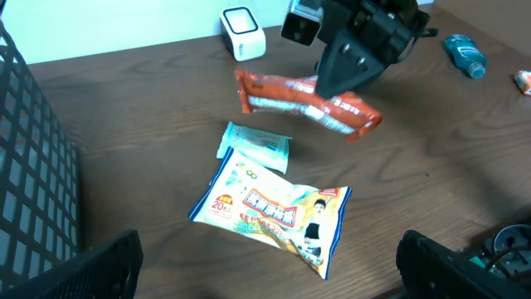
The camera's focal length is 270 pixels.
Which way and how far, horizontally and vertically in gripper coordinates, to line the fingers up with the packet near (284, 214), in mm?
26 mm right, 188 mm down
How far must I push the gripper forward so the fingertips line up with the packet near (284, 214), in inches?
9.6 in
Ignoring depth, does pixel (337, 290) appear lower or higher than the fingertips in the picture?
lower
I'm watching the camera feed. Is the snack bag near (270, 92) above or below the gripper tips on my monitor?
above
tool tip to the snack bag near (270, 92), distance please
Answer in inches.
8.4 in
